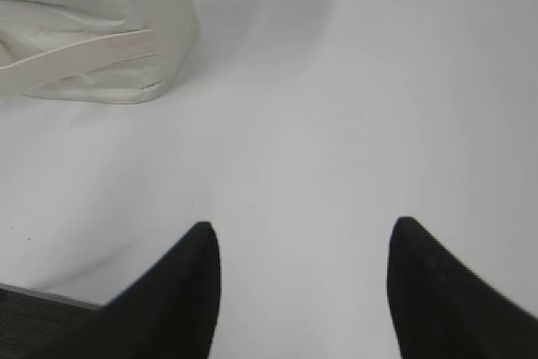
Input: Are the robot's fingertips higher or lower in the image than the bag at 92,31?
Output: lower
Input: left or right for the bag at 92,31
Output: left
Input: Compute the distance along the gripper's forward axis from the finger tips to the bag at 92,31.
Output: approximately 274mm
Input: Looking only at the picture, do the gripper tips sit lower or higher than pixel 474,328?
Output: higher
